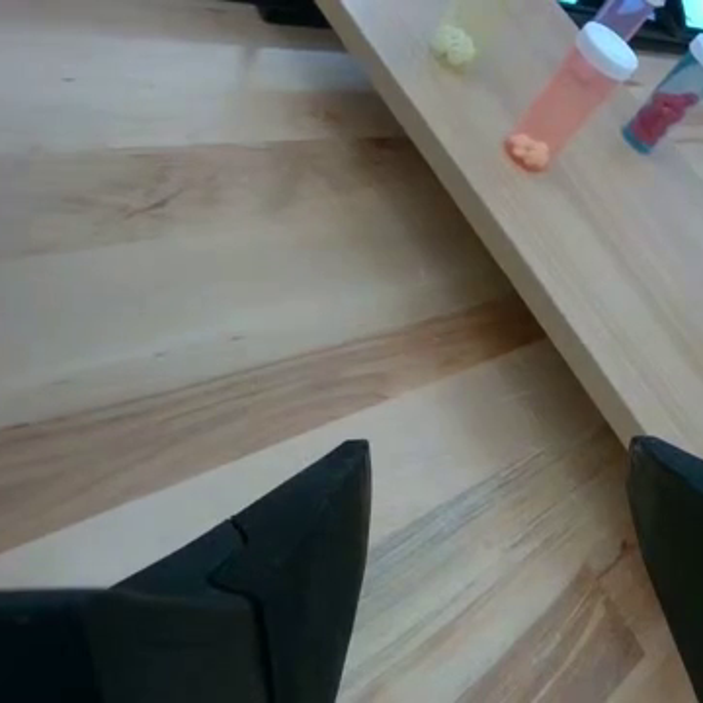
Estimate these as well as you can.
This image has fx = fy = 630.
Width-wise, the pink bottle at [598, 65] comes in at 2.3 cm.
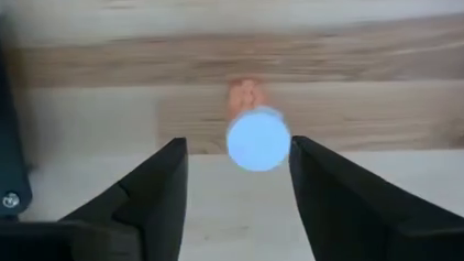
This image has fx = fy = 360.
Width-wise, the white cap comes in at 2.7 cm.
